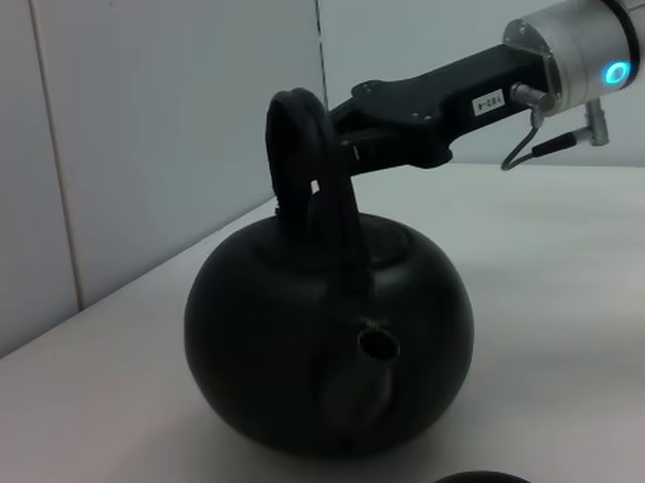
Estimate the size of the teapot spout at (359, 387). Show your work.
Real size ≈ 4.3 cm
Endpoints: (331, 423), (398, 341)
Size in the image = sqrt((398 - 331)^2 + (423 - 341)^2) = 106 px
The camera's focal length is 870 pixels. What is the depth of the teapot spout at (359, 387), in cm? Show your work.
Distance from the camera = focal length * real size / size in the image = 870 * 4.3 / 106 = 35.3 cm
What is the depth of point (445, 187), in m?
0.820
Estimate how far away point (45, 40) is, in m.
0.581
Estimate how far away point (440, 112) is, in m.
0.435
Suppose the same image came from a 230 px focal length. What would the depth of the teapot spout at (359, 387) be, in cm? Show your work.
Distance from the camera = focal length * real size / size in the image = 230 * 4.3 / 106 = 9.3 cm
